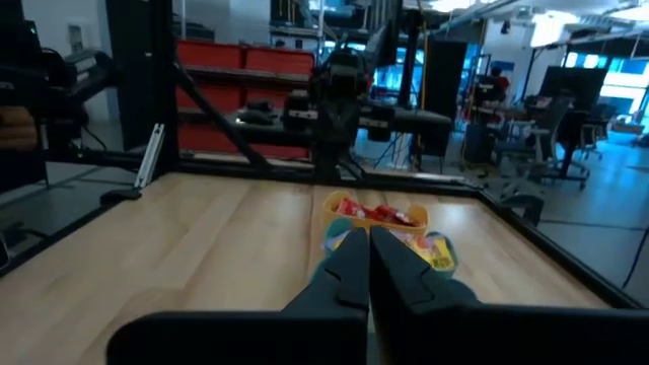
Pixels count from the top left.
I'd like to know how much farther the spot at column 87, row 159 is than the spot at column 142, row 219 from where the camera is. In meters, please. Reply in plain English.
The camera's distance to the spot at column 87, row 159 is greater than its distance to the spot at column 142, row 219 by 0.23 m.
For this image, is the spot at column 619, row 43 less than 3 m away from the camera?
No
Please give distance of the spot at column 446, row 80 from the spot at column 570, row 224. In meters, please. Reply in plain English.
The distance from the spot at column 446, row 80 to the spot at column 570, row 224 is 1.74 m.
